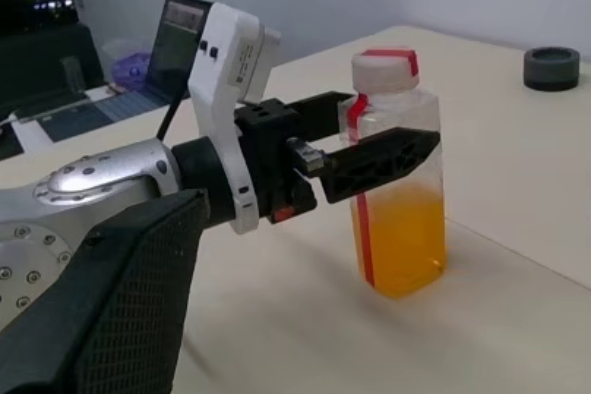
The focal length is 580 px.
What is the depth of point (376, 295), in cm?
38.6
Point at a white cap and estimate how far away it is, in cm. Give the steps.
Location: (388, 71)
Endpoints: (354, 73), (418, 68)
Apparent size = sqrt((418 - 354)**2 + (73 - 68)**2) = 64 px
Physical size ~ 3.6 cm
Distance from the camera = focal length * physical size / apparent size = 580 * 3.6 / 64 = 32.6 cm
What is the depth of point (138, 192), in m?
0.274
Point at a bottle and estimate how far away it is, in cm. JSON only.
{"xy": [398, 218], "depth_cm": 35.7}
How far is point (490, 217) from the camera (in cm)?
45.2
